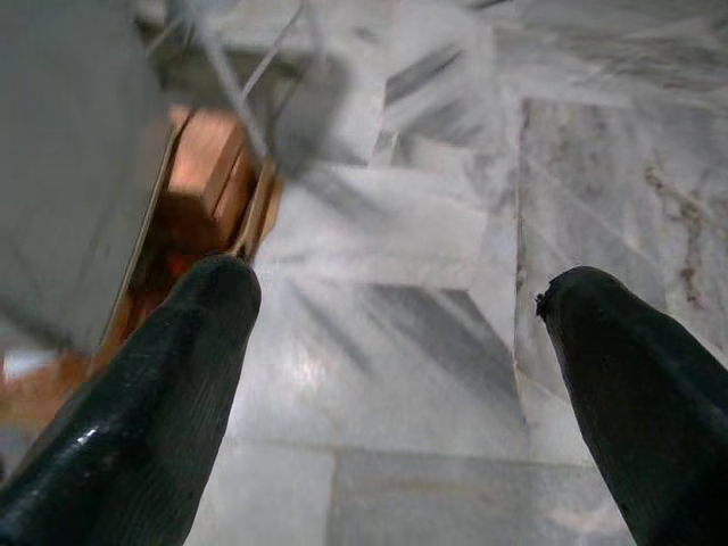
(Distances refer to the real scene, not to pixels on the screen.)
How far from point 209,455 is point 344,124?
45.02 inches

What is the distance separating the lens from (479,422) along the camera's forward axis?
787 millimetres

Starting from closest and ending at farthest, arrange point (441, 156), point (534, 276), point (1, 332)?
1. point (1, 332)
2. point (534, 276)
3. point (441, 156)

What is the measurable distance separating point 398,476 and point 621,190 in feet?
2.670

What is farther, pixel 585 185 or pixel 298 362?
pixel 585 185

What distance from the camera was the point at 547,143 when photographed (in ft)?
3.740

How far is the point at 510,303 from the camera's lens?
904 mm

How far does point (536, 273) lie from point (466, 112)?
0.491 meters

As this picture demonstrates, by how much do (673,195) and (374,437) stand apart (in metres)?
0.884

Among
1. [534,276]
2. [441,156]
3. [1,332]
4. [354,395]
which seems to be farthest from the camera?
[441,156]

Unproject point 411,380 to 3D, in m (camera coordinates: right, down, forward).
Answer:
(0.082, 0.198, 0.821)

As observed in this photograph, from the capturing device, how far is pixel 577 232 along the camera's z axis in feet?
3.273

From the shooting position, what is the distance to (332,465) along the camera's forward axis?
0.744 meters

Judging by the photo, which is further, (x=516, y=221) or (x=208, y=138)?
(x=516, y=221)

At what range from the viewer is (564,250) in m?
0.972

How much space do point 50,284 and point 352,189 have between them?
2.135 feet

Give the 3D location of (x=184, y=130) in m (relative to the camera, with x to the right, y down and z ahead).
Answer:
(-0.334, -0.256, 0.853)

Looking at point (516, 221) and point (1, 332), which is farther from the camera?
point (516, 221)

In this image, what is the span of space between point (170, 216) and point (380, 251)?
1.344 ft

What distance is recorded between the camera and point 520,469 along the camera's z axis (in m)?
0.750

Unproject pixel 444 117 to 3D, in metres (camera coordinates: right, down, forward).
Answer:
(0.202, -0.384, 1.177)

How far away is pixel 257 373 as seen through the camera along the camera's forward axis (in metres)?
0.819

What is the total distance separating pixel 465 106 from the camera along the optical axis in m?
1.204
